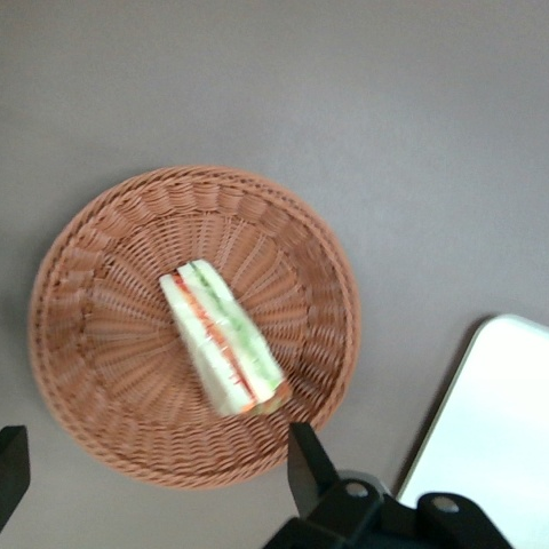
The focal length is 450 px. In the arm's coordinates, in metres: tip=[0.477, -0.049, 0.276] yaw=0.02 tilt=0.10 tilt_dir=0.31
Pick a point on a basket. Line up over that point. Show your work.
Basket: at (95, 343)
Spot straight below the gripper: (176, 305)
Offset right in the picture ≈ -0.079 m
Offset up in the picture ≈ -0.041 m
Picture right, in the arm's axes = (cos(yaw), sin(yaw)) = (cos(0.02), sin(0.02)) = (1.000, 0.020)
Picture up, in the arm's axes = (-sin(yaw), cos(yaw)) = (-0.020, 1.000)
Move = offset right × picture right + offset up × picture up = -0.079 × (1.000, 0.020) + (-0.041) × (-0.020, 1.000) = (-0.078, -0.043) m
Goal = tip + move = (0.477, -0.049) + (-0.078, -0.043) = (0.399, -0.092) m
Distance to move = √((-0.078)² + (-0.043)²) = 0.089 m
Lined up before moving (within 0.02 m)? 0.089 ≥ 0.02, so no
